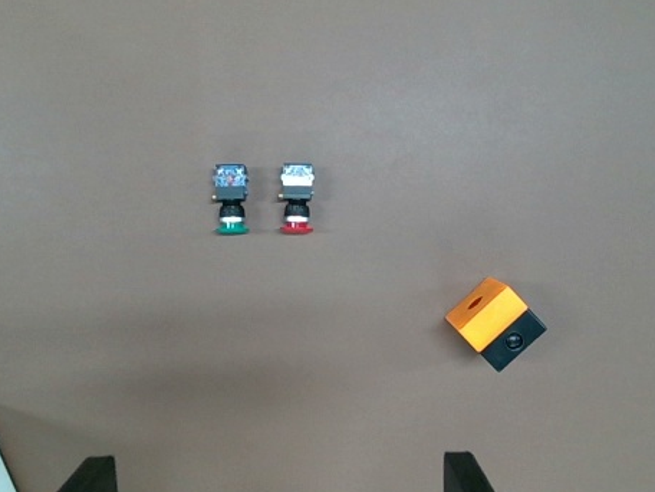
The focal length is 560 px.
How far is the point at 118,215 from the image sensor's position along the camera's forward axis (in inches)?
26.05

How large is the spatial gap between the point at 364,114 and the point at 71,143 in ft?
1.141

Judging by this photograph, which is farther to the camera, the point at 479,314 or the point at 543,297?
the point at 543,297

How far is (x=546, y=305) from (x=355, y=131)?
310mm

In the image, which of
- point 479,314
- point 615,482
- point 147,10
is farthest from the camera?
point 615,482

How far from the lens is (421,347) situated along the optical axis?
67.6 cm

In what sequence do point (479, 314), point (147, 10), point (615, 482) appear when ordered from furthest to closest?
point (615, 482)
point (147, 10)
point (479, 314)

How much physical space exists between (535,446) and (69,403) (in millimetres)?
584

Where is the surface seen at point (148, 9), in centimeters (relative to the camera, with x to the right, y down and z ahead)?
(-20.6, -27.2, 64.1)

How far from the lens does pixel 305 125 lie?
653 millimetres

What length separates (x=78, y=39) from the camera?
0.644 meters

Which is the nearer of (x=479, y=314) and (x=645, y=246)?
(x=479, y=314)

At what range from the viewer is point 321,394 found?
0.681 metres

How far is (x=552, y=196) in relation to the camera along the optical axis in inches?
25.95

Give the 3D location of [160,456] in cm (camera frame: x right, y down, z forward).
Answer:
(-21.1, 26.6, 68.8)

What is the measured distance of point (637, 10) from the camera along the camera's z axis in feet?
2.100

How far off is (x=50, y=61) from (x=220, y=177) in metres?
0.246

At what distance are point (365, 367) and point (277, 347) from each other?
110 mm

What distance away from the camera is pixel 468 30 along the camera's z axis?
642 mm

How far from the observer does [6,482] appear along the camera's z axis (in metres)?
0.670

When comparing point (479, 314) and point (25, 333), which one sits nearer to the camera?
point (479, 314)

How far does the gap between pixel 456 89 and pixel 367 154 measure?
0.414 ft

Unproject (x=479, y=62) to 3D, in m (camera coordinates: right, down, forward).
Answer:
(0.174, -0.210, 0.646)
